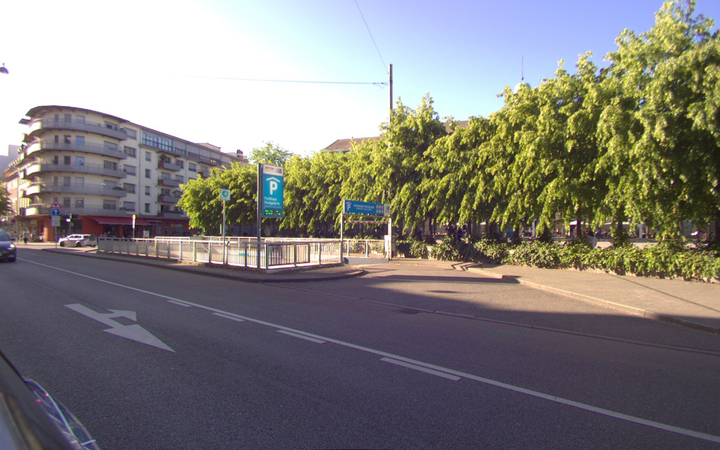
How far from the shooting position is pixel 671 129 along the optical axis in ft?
33.9

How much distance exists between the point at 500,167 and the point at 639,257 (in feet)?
18.4

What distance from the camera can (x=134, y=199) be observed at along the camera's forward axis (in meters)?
59.7

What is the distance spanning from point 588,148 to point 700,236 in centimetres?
399

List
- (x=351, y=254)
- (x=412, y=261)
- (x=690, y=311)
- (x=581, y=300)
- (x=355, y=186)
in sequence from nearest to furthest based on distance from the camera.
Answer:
(x=690, y=311) < (x=581, y=300) < (x=412, y=261) < (x=351, y=254) < (x=355, y=186)

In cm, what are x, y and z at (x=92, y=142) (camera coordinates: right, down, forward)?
(-3729, -1123, 5314)

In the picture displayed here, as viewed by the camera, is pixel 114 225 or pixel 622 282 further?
pixel 114 225

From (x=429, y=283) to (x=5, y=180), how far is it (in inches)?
3763

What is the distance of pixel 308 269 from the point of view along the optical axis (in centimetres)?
1470

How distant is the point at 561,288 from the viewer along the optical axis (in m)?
9.71

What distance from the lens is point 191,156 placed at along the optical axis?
238ft

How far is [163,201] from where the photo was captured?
210ft

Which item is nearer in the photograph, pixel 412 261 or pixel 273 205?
pixel 273 205

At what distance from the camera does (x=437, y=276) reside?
13070 millimetres

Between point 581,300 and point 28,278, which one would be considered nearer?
point 581,300

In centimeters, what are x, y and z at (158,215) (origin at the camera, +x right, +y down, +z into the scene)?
(-3358, -137, 6399)

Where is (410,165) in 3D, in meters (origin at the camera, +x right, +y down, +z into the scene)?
(2.84, -2.86, 19.11)

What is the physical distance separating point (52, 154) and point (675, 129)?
65489mm

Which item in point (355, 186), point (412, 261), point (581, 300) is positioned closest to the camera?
point (581, 300)

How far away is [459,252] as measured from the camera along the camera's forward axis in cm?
1723

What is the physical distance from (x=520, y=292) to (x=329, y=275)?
606cm

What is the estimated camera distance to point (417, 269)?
52.9 feet

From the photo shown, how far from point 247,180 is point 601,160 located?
28.1 meters
